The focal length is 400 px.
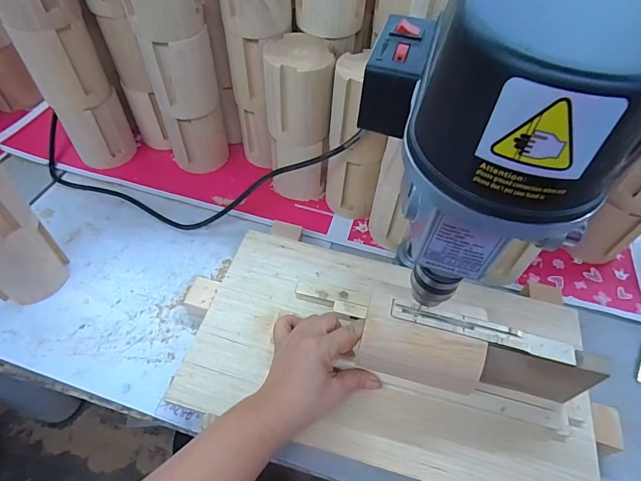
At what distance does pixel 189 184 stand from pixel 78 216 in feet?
0.49

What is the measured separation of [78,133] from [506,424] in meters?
0.62

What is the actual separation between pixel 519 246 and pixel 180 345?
0.39m

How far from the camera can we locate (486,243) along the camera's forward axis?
21.9 centimetres

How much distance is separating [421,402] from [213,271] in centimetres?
27.9

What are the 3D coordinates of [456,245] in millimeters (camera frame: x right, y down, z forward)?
(78, 3, 226)

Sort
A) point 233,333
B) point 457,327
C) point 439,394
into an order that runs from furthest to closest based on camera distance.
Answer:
point 233,333
point 439,394
point 457,327

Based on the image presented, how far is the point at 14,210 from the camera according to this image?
38.5 centimetres

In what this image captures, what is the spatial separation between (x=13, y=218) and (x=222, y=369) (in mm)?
251

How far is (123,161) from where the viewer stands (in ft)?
1.95

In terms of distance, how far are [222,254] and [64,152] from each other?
313mm

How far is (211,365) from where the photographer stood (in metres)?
0.39

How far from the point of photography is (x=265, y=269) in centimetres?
45.8

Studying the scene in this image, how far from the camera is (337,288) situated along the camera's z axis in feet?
1.44

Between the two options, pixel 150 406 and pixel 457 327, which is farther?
pixel 150 406

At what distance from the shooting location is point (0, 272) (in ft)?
1.33

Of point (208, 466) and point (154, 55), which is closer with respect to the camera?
point (208, 466)

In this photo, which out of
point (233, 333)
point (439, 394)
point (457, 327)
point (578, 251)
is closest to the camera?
point (457, 327)

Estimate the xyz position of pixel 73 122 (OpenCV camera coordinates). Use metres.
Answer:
(-0.331, -0.158, 0.532)

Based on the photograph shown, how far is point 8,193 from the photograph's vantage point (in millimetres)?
373

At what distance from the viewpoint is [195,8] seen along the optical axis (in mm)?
433

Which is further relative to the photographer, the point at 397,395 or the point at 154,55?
the point at 154,55

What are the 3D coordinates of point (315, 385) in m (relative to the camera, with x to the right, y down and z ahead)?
(-0.004, 0.120, 0.330)
